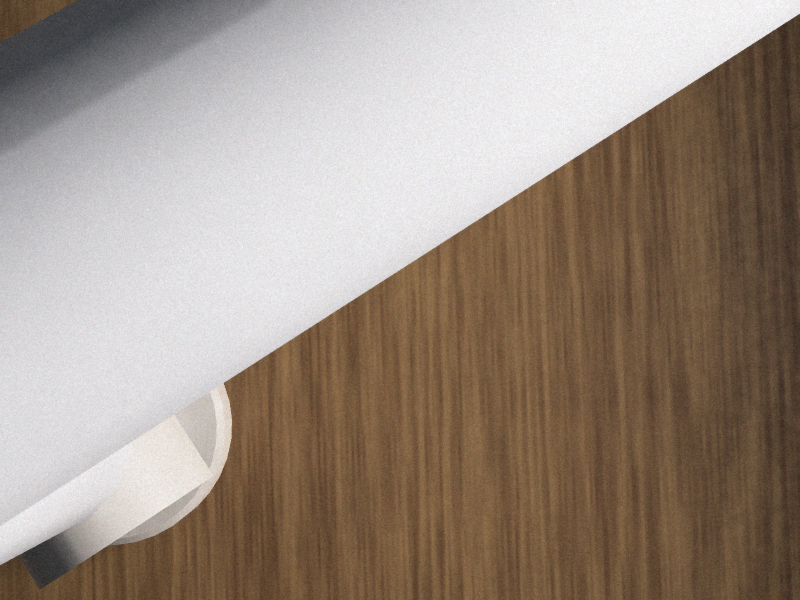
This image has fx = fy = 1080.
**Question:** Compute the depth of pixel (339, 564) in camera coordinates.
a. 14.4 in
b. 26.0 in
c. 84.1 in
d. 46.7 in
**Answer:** b

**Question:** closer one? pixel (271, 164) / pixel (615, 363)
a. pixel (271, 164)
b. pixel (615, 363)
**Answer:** a

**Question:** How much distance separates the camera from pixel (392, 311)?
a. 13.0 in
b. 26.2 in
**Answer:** b

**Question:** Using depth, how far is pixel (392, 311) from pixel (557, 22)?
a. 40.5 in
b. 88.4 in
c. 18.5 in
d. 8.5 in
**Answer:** c

